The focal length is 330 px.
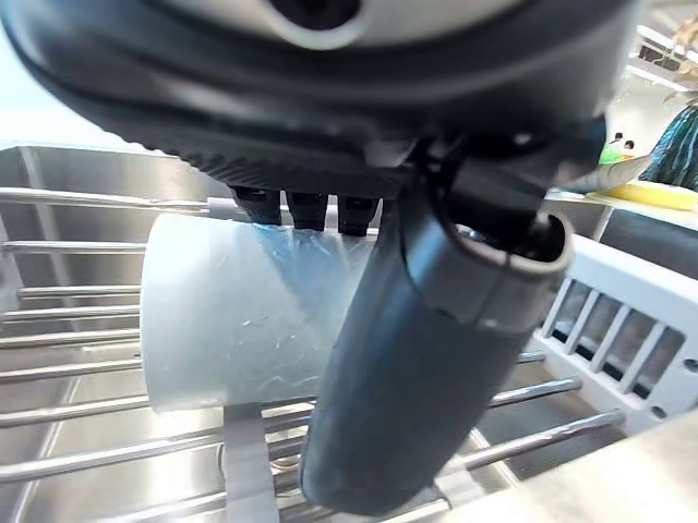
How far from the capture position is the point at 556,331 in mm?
237

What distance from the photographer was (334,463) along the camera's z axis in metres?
0.076

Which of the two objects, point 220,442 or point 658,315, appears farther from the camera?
point 658,315

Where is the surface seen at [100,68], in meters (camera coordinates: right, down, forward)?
(-0.035, -0.028, 0.044)

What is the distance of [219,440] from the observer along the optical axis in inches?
4.31

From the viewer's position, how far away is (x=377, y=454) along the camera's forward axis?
7.0 cm

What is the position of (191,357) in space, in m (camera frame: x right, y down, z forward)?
(-0.048, 0.023, 0.092)

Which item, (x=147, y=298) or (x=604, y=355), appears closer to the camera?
(x=147, y=298)

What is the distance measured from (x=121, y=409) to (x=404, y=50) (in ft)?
0.480

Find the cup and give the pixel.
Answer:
[224, 328]

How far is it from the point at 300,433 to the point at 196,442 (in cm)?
3.3

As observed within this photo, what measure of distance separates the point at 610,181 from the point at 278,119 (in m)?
0.767

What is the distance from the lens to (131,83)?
0.152 ft

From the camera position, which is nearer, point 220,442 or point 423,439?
point 423,439

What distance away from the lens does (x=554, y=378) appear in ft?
0.777

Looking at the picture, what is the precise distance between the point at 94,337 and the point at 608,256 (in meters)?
0.303

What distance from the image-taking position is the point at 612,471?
9.7 centimetres

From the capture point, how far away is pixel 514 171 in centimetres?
5.4
